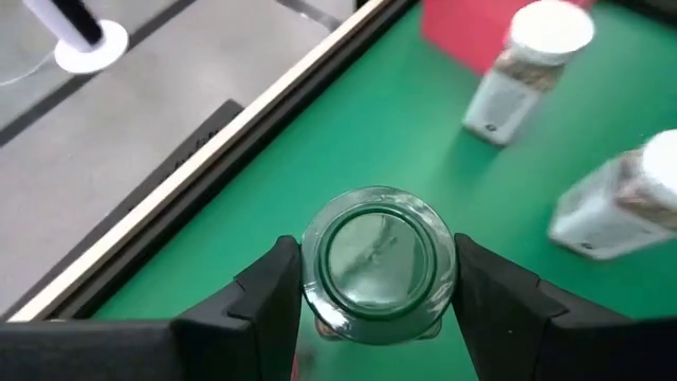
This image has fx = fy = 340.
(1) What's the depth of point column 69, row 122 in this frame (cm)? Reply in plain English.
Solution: It's 131 centimeters away.
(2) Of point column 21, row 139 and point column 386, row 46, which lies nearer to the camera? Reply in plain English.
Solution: Point column 386, row 46, I think.
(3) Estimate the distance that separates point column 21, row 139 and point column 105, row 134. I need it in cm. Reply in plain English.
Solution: They're about 32 centimeters apart.
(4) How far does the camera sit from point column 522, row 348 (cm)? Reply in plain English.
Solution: It's roughly 6 centimeters from the lens.
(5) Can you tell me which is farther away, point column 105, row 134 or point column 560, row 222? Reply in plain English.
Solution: That would be point column 105, row 134.
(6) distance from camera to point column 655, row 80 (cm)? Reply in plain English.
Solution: Approximately 33 centimeters.
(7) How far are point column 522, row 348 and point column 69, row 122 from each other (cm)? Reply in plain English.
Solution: Around 168 centimeters, point to point.
